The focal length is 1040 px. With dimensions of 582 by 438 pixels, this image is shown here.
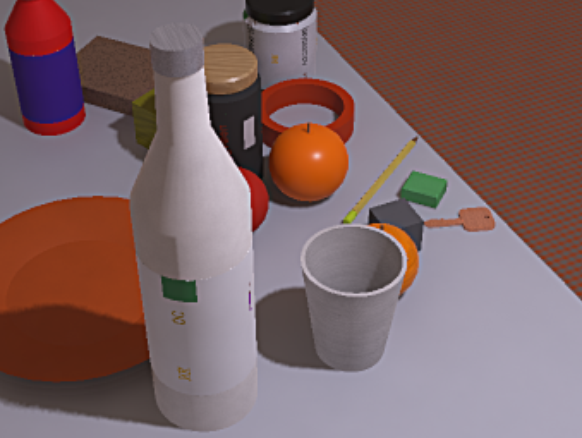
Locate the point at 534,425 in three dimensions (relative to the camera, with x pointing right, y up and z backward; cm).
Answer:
(17.0, -14.4, -74.6)

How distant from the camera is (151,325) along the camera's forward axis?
688 millimetres

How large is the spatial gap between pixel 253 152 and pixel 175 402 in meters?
0.27

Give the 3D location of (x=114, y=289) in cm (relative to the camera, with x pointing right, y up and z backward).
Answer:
(-14.4, -5.8, -84.1)

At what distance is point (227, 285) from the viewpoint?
2.147 feet

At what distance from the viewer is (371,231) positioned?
766mm

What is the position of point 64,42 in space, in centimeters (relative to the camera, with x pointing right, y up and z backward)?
(-21.1, 16.5, -95.6)

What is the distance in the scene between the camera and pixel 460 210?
91.5cm

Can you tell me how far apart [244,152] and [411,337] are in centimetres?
21.9

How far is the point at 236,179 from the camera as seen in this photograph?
2.067 feet

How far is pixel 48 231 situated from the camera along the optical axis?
88.7cm

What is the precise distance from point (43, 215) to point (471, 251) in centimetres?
36.7

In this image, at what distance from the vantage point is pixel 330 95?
1.03 metres

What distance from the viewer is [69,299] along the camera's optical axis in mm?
832

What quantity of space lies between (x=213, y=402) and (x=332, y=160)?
0.26 metres

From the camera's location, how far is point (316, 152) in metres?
0.89

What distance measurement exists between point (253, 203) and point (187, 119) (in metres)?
0.28
